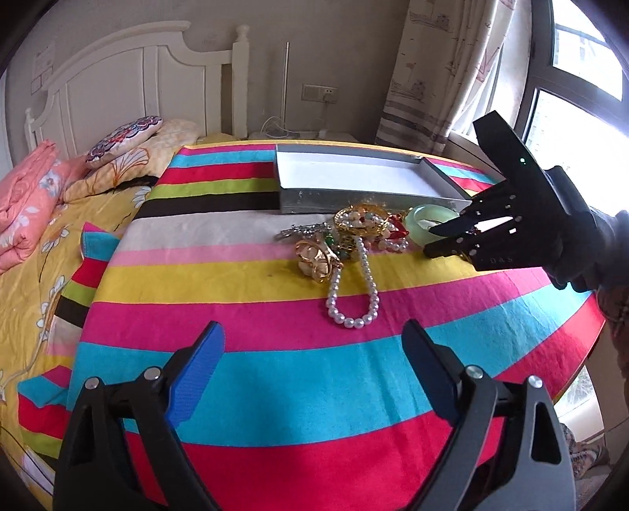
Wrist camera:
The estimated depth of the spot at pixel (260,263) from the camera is 21.7 cm.
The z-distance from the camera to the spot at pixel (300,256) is 21.4 cm.
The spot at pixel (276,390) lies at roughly 13.9 cm from the camera.
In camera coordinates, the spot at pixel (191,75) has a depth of 76.7 cm.
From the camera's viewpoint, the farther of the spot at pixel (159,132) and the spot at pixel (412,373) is the spot at pixel (159,132).
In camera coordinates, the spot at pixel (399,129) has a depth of 86.2 cm.
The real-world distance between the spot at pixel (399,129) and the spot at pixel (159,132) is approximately 100.5 cm.
